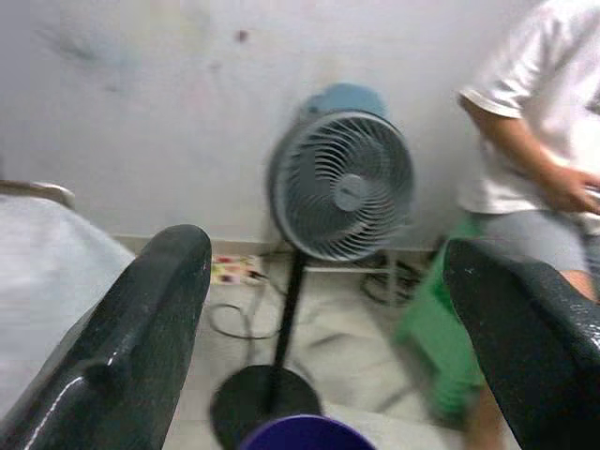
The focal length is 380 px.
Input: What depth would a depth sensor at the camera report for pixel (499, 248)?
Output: approximately 8.7 centimeters
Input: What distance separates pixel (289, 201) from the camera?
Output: approximately 60.1 centimeters
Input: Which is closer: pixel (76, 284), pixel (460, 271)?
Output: pixel (460, 271)
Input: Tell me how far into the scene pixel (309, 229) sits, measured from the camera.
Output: approximately 62.6 centimeters
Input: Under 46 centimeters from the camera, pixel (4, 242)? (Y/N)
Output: Y
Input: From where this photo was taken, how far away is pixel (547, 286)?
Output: approximately 7.0 centimeters
